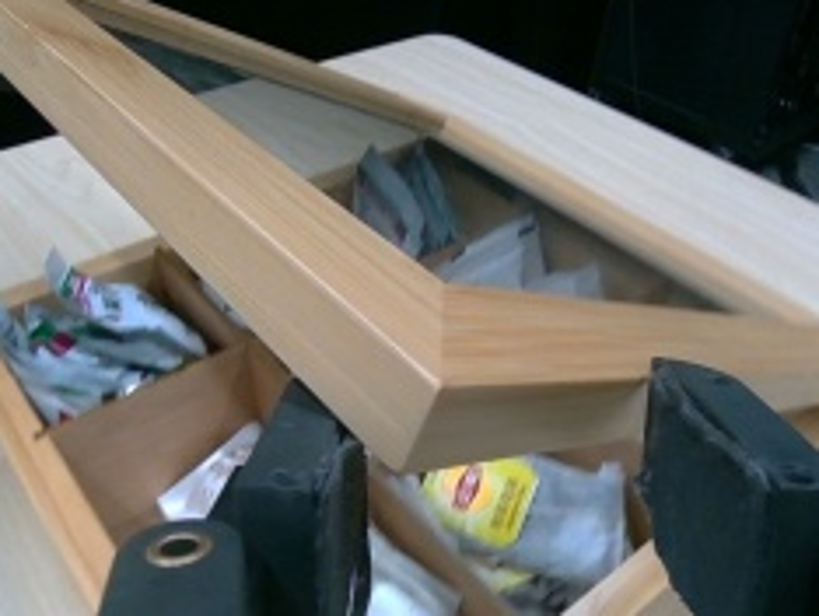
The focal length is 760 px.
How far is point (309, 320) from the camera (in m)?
0.088
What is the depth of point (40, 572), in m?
0.276
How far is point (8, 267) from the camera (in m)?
0.409
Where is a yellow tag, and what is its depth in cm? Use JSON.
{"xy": [481, 495], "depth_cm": 22.9}
